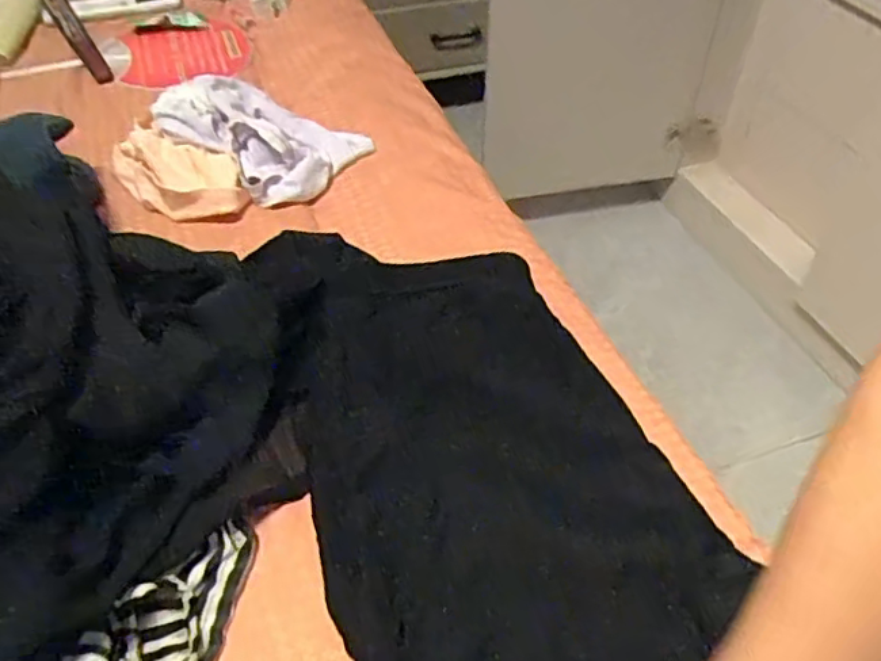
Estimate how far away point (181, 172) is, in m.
0.802
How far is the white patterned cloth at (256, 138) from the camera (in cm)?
84.3
